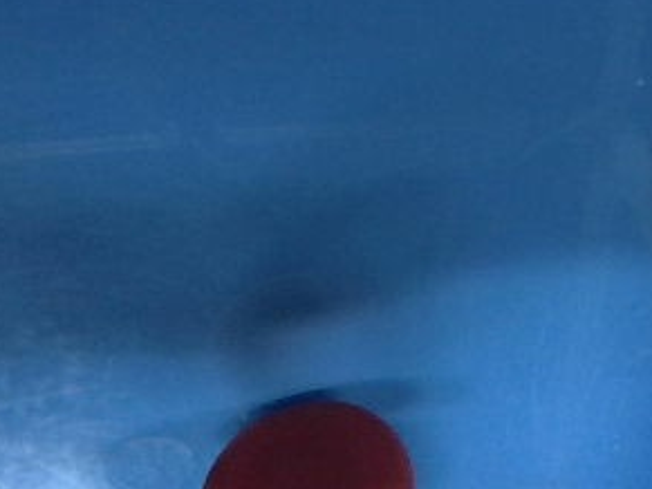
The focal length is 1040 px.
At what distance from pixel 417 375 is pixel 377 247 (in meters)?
0.03

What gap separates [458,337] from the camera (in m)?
0.20

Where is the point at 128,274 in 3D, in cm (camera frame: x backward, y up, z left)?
(-18.0, -0.5, 3.3)

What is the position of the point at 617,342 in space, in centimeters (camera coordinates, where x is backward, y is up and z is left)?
(-20.0, -1.9, -5.7)

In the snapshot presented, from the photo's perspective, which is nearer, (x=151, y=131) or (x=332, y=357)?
(x=151, y=131)

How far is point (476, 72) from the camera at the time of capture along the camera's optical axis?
0.16 metres

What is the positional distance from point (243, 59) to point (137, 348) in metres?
0.06

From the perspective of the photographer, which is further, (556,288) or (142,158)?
(556,288)

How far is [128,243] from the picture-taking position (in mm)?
175

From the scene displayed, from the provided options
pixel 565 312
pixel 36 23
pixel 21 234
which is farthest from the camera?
pixel 565 312

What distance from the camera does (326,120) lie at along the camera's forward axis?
162 mm

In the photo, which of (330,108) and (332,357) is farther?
(332,357)

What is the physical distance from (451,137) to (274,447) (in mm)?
67

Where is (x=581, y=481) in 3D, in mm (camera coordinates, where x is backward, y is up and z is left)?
(-228, -53, -57)

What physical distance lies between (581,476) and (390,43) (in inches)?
4.68

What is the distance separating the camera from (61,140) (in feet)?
0.53

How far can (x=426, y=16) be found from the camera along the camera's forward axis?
0.498 feet

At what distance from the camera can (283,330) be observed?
0.19 metres

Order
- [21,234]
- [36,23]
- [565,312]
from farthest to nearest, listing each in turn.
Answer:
[565,312], [21,234], [36,23]

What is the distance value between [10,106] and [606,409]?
0.425 feet

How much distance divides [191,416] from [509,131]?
3.30 inches

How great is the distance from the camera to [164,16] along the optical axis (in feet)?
0.49

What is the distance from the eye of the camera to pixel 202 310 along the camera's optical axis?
0.19 metres
